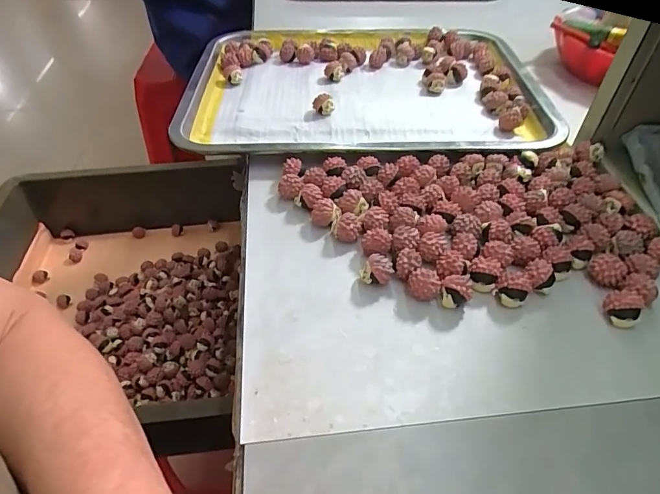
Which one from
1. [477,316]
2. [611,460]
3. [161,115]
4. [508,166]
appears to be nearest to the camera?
[611,460]

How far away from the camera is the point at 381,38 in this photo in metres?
0.52

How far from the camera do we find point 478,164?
347 mm

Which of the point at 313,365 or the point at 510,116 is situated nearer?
the point at 313,365

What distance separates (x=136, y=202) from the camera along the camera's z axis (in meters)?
0.76

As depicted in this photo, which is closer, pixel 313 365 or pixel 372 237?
pixel 313 365

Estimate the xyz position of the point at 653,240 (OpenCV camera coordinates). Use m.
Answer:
(0.217, -0.004, 0.285)

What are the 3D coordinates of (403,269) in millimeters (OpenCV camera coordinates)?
(48, 14, 276)

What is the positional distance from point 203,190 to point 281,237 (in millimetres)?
457

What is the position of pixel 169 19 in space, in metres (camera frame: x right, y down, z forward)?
(-0.330, -0.467, 0.876)

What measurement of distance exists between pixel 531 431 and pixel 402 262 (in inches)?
4.58

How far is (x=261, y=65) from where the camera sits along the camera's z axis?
0.52 meters

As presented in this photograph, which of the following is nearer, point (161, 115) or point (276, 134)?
point (276, 134)

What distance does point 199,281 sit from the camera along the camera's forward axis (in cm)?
63.1

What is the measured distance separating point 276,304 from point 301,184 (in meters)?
0.10

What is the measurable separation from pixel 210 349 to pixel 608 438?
43.9 cm

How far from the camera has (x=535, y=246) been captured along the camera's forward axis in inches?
11.17

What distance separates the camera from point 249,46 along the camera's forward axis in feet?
1.71

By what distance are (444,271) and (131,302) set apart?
489mm

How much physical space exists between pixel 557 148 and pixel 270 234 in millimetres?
249

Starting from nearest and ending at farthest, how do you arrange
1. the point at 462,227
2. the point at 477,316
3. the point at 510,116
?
the point at 477,316, the point at 462,227, the point at 510,116

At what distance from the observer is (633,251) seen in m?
0.28

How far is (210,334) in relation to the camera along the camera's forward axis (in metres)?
0.56
